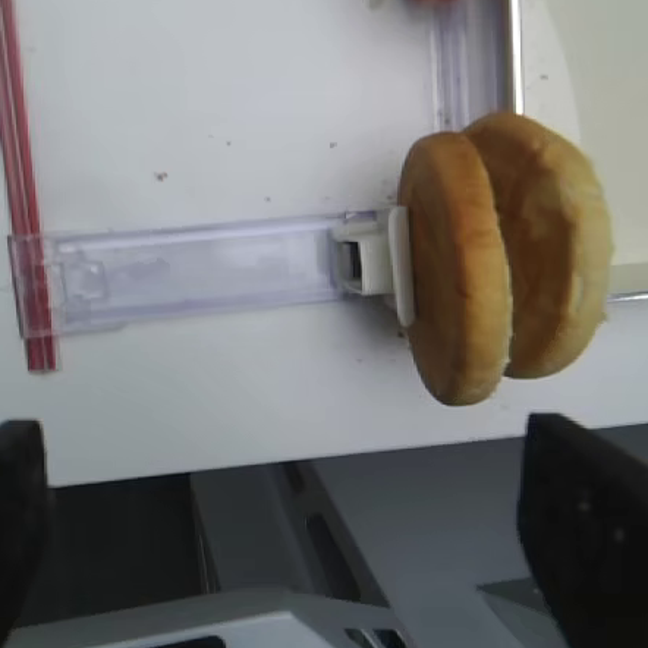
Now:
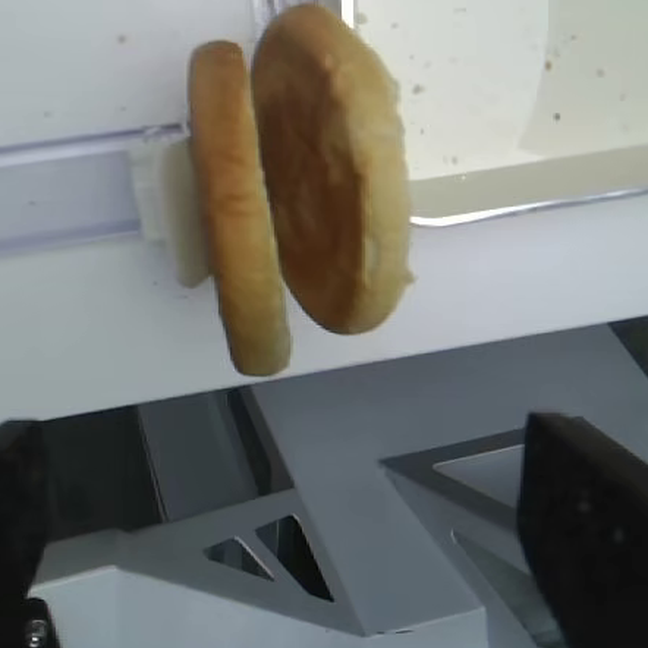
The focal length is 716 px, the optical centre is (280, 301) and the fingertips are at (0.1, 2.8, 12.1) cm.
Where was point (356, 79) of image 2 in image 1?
[563, 154]
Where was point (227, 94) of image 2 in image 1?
[467, 161]
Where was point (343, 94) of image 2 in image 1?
[553, 164]
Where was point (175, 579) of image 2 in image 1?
[331, 640]
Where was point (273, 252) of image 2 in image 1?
[507, 277]
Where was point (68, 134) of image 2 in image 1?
[285, 214]
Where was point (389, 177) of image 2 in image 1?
[596, 225]
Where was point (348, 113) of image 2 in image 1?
[558, 178]
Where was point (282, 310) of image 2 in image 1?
[507, 329]
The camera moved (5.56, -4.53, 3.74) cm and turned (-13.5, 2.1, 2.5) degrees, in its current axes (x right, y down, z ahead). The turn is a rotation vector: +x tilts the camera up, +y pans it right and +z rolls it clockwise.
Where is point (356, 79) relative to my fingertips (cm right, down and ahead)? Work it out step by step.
In image 1: (563, 154)
Lens distortion: small
With the camera's turn undone = (563, 154) rotated by (13.5, -2.1, -2.5) degrees = (544, -44)
Disparity in x = 544 - 356 = 188 px
Pixels from centre = 544 - 280 = 264 px
Depth = (focal length · move right - pixels from centre · move ahead) / disparity = (716 · 5.56 - 264 · 3.74) / 188 = (3980.96 - 987.36) / 188 = 2993.6 / 188 = 15.9 cm
Right of the camera = (x - centre x) · depth / focal length = (356 - 280) · 15.9 / 716 = 1.7 cm
Down from the camera = (y - centre y) · depth / focal length = (79 - 301) · 15.9 / 716 = -4.9 cm
From the fingertips = (right, down, depth) - fingertips = (1.7, -4.9, 15.9) - (0.1, 2.8, 12.1) = (1.6, -7.7, 3.8) cm
Between the fingers? no
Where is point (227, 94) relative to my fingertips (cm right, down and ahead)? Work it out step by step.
In image 1: (467, 161)
Lens distortion: small
With the camera's turn undone = (467, 161) rotated by (13.5, -2.1, -2.5) degrees = (442, -32)
Disparity in x = 442 - 227 = 215 px
Pixels from centre = 442 - 280 = 162 px
Depth = (focal length · move right - pixels from centre · move ahead) / disparity = (716 · 5.56 - 162 · 3.74) / 215 = (3980.96 - 605.88) / 215 = 3375.08 / 215 = 15.7 cm
Right of the camera = (x - centre x) · depth / focal length = (227 - 280) · 15.7 / 716 = -1.2 cm
Down from the camera = (y - centre y) · depth / focal length = (94 - 301) · 15.7 / 716 = -4.5 cm
From the fingertips = (right, down, depth) - fingertips = (-1.2, -4.5, 15.7) - (0.1, 2.8, 12.1) = (-1.3, -7.3, 3.6) cm
Between the fingers? no
